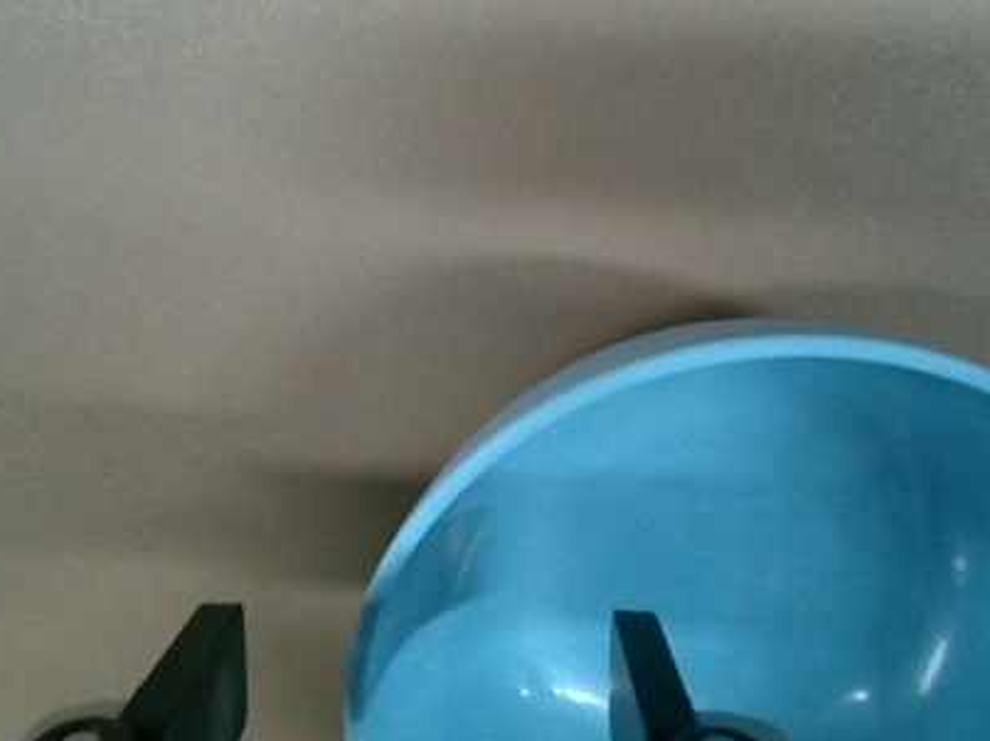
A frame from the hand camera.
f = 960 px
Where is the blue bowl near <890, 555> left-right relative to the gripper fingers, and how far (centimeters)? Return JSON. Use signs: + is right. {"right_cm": 9.2}
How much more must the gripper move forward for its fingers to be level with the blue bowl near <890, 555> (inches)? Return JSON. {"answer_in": 1.1}
